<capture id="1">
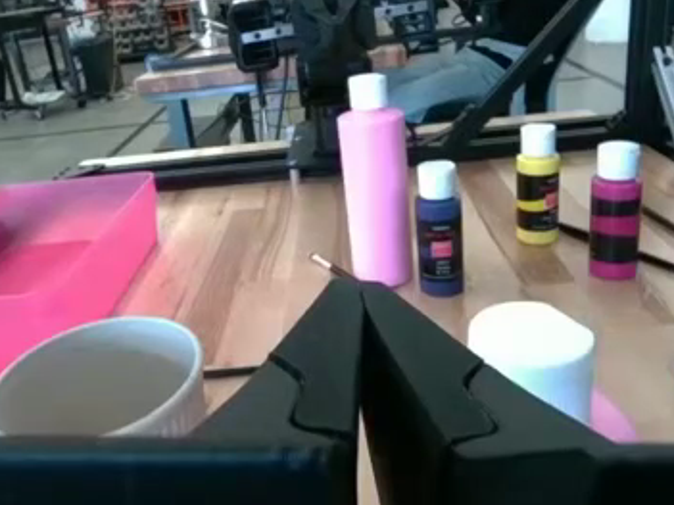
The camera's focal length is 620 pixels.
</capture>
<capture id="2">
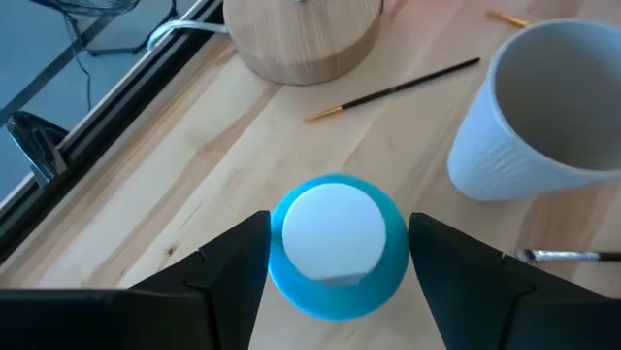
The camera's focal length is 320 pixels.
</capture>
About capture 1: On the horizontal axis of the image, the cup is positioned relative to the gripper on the left.
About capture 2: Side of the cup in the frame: right.
